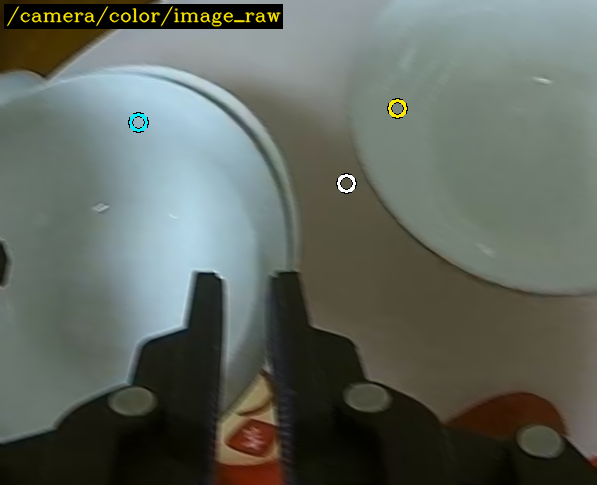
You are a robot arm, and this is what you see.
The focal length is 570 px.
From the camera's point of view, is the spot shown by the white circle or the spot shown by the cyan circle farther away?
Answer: The spot shown by the white circle.
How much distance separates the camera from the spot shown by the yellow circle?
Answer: 16.2cm.
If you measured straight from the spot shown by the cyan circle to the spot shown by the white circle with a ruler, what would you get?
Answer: 9.0cm.
